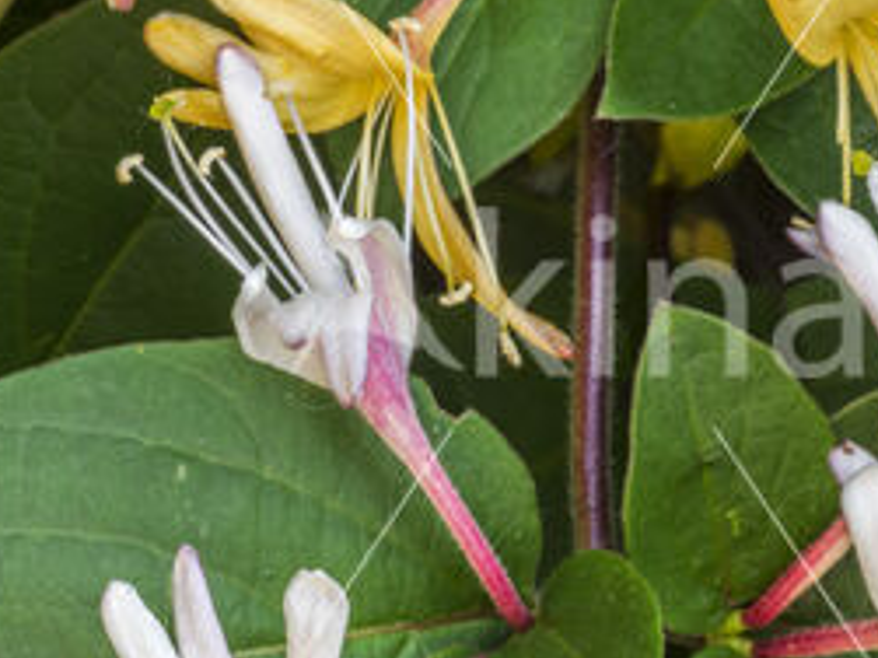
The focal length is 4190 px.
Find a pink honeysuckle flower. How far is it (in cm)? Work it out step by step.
Pixel: (320, 292)
Edge pixels: (222, 54), (529, 621)
Size in the image = √((529 − 222)² + (621 − 54)²) = 645 px
Physical size ≈ 4.1 cm
Distance = focal length × physical size ÷ size in the image = 4190 × 4.1 ÷ 645 = 26.6 cm
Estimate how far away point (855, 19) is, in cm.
27.1
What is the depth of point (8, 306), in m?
0.304
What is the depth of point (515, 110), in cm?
27.5
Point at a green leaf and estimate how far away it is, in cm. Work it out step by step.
Pixel: (718, 467)
Edge pixels: (711, 316), (718, 621)
Size in the image = √((718 − 711)² + (621 − 316)²) = 305 px
Physical size ≈ 2.0 cm
Distance = focal length × physical size ÷ size in the image = 4190 × 2.0 ÷ 305 = 27.5 cm
